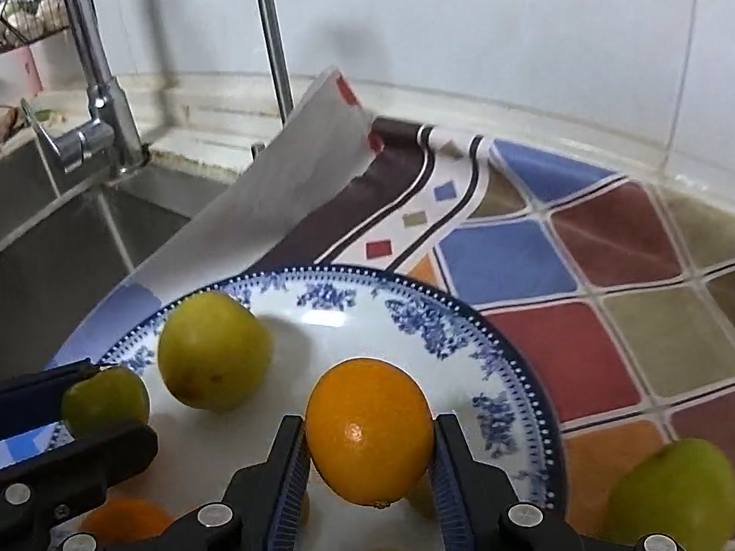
What's the actual width across the smooth round orange at (x=368, y=418)? Use cm. Just the number.
3.1

Could you estimate how far the tap at (x=280, y=97) is from the camera? Use cm. Just the number.
26.1

So how far away from us is the smooth round orange at (x=368, y=418) in this picture? Use cm. Just the number.
10.7

